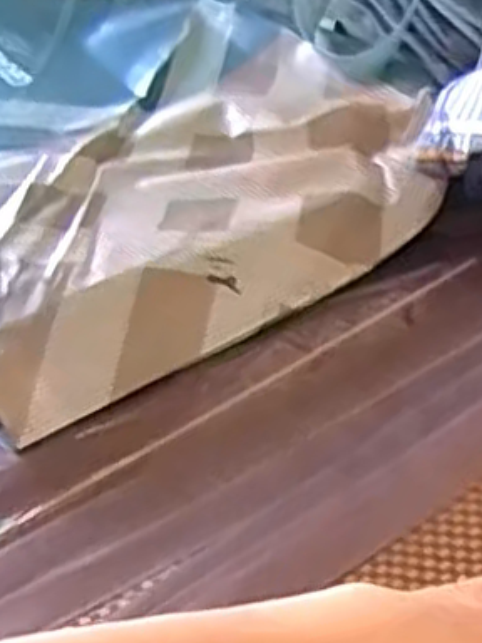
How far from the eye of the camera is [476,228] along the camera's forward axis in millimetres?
732

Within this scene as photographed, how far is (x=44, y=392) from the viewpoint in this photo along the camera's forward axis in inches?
22.56

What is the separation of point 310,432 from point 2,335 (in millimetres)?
184

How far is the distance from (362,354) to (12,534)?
0.777 feet

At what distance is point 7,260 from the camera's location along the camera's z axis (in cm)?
64.6

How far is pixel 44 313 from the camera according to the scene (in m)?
0.61

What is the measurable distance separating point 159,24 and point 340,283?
37.7 centimetres

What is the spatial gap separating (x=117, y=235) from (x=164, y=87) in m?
0.23

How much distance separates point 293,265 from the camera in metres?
0.67

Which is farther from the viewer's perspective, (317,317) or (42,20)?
(42,20)

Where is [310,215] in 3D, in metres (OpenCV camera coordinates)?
(0.044, -0.068, 0.689)

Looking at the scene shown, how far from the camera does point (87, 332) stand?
602 millimetres

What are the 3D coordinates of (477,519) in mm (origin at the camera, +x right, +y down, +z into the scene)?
(116, 97, 512)

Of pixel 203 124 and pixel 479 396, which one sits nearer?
pixel 479 396

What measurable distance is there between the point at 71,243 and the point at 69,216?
0.134 feet

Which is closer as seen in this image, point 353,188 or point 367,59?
point 353,188

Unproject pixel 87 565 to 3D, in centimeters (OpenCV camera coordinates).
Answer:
(-7.5, 11.9, 49.8)

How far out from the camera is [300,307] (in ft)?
2.15

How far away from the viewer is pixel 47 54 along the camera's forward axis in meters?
0.94

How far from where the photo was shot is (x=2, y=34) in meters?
0.96

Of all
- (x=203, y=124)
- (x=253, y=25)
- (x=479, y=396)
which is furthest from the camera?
(x=253, y=25)

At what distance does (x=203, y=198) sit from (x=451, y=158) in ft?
0.54

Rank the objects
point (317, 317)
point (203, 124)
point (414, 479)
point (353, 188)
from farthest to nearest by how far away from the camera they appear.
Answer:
point (203, 124) → point (353, 188) → point (317, 317) → point (414, 479)
